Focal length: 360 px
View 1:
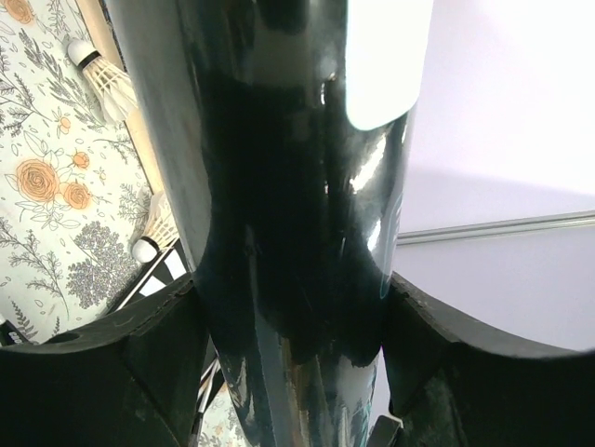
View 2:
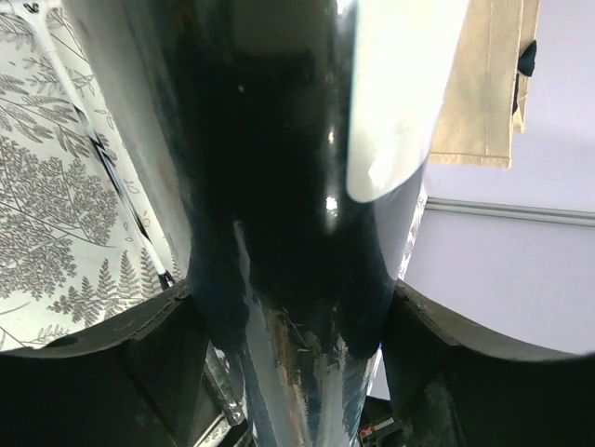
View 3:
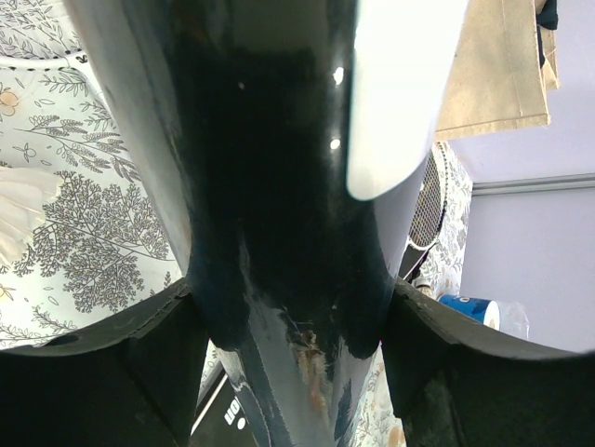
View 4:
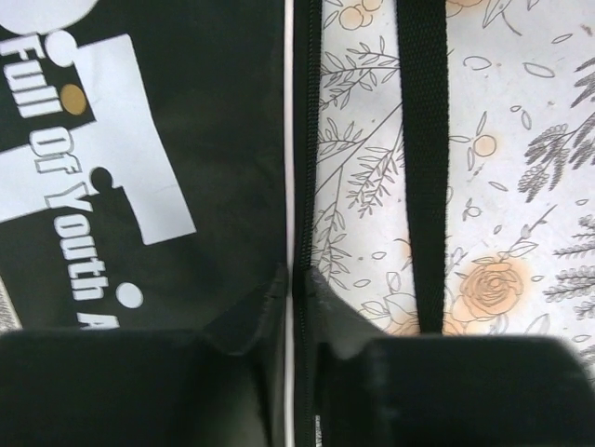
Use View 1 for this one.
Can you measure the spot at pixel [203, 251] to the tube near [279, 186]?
Approx. 3.0 centimeters.
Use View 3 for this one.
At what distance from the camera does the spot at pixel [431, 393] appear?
Approx. 8.3 centimeters.
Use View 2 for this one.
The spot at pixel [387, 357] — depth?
Approx. 12.0 centimeters.
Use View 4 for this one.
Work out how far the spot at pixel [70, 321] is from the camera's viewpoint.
Approx. 17.1 centimeters.
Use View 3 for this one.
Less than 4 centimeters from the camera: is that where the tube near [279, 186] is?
No.
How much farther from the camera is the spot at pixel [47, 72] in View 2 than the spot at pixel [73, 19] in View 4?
10.7 centimeters.
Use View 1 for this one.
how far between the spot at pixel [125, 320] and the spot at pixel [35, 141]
Approx. 33.4 centimeters.
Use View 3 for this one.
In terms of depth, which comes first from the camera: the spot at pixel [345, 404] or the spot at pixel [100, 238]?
The spot at pixel [345, 404].
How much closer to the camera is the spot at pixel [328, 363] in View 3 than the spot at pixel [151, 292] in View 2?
23.6 centimeters.
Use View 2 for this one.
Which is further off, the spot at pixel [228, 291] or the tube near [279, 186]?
The spot at pixel [228, 291].
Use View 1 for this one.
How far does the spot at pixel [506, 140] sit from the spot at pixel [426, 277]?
Approx. 40.6 centimeters.
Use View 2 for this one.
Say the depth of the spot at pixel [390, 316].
Approx. 11.5 centimeters.
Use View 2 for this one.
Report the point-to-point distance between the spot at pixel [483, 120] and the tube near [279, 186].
Approx. 36.0 centimeters.
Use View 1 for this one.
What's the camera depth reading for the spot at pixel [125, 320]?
Approx. 8.2 centimeters.
